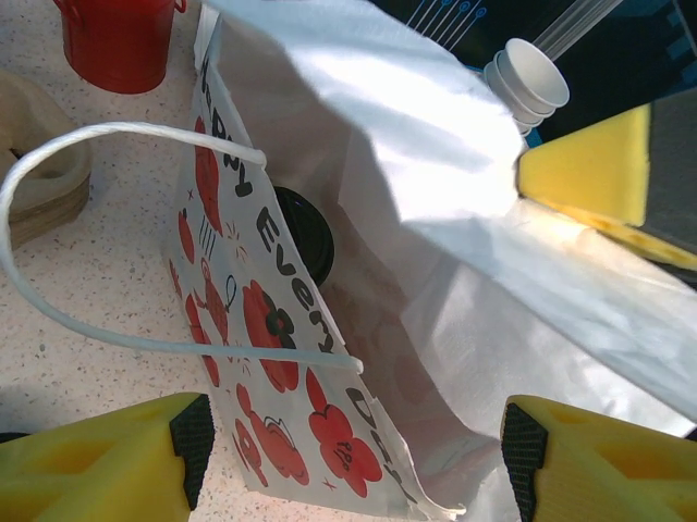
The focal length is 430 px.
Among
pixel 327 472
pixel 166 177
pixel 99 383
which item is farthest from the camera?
pixel 166 177

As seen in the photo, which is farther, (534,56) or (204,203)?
(534,56)

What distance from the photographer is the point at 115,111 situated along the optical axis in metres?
0.406

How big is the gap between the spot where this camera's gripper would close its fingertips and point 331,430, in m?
0.088

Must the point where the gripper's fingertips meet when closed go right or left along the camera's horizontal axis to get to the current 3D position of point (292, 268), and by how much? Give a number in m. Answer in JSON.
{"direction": "left", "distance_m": 0.021}

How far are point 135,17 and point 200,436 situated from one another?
1.247 ft

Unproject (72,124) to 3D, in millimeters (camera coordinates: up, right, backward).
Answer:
(95, -193, -293)

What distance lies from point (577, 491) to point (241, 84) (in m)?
0.208

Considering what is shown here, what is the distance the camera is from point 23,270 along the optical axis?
321 mm

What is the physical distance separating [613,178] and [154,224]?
36.0 centimetres

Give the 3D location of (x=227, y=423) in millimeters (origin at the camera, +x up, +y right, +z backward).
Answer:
(-127, -95, -329)

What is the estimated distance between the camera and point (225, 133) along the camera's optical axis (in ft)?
0.520

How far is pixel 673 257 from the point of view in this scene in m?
0.130

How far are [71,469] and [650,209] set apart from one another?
0.494 ft

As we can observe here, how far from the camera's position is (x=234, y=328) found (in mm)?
231

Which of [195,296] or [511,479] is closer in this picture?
[511,479]

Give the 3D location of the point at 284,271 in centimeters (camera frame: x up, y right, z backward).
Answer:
(-0.4, -2.3, -15.2)

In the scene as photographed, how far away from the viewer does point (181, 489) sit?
0.080 metres

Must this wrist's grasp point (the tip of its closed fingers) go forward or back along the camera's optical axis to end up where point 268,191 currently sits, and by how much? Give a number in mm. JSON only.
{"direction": "forward", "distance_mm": 48}

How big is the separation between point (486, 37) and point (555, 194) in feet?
2.338

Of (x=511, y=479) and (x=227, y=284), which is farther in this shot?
(x=227, y=284)

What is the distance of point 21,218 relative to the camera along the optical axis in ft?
0.853

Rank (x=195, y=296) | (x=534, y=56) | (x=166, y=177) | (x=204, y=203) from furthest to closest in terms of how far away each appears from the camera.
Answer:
(x=534, y=56), (x=166, y=177), (x=195, y=296), (x=204, y=203)

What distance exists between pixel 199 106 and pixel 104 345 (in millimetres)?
234

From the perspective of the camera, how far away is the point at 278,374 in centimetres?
19.9

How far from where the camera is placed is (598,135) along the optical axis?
12.7 centimetres

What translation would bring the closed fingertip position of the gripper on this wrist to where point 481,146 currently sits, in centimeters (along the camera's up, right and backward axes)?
(7.1, 4.2, -4.3)
